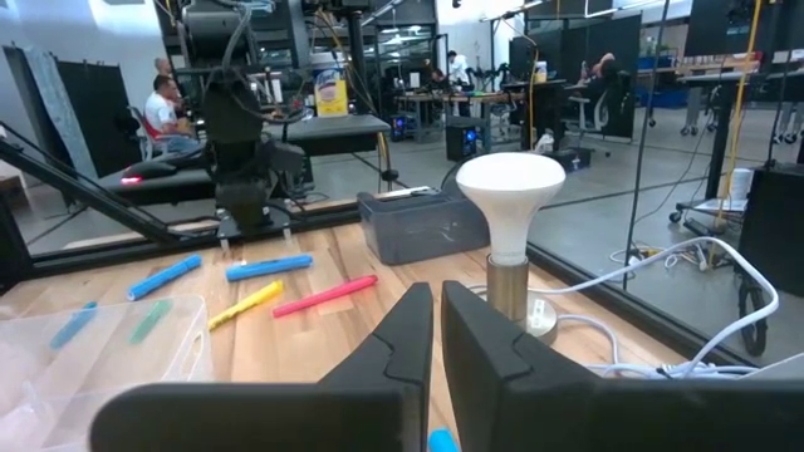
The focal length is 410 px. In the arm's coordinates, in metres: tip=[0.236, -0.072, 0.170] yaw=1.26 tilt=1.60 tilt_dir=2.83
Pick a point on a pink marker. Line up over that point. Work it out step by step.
Pink marker: pixel (361, 283)
Spot straight below the gripper: below the picture
Error right in the picture ≈ -0.072 m
Error up in the picture ≈ 0.376 m
Picture right, in the arm's axes = (cos(yaw), sin(yaw)) = (cos(1.26), sin(1.26)) = (0.306, 0.952)
Picture up, in the arm's axes = (-sin(yaw), cos(yaw)) = (-0.952, 0.306)
Move = error right × picture right + error up × picture up = -0.072 × (0.306, 0.952) + 0.376 × (-0.952, 0.306) = (-0.380, 0.047) m
Goal = tip + move = (0.236, -0.072) + (-0.380, 0.047) = (-0.144, -0.025) m
Distance to move = √((-0.380)² + 0.047²) = 0.383 m
Lined up before the move (within 0.02 m)? 0.383 ≥ 0.02, so no
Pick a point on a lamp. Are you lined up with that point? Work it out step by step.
Lamp: pixel (509, 181)
Spot straight below the gripper: below the picture
Error right in the picture ≈ 0.078 m
Error up in the picture ≈ 0.233 m
Picture right, in the arm's axes = (cos(yaw), sin(yaw)) = (cos(1.26), sin(1.26)) = (0.306, 0.952)
Picture up, in the arm's axes = (-sin(yaw), cos(yaw)) = (-0.952, 0.306)
Move = error right × picture right + error up × picture up = 0.078 × (0.306, 0.952) + 0.233 × (-0.952, 0.306) = (-0.198, 0.146) m
Goal = tip + move = (0.236, -0.072) + (-0.198, 0.146) = (0.038, 0.074) m
Distance to move = √((-0.198)² + 0.146²) = 0.246 m
Lined up (within 0.02 m)? 0.246 ≥ 0.02, so no
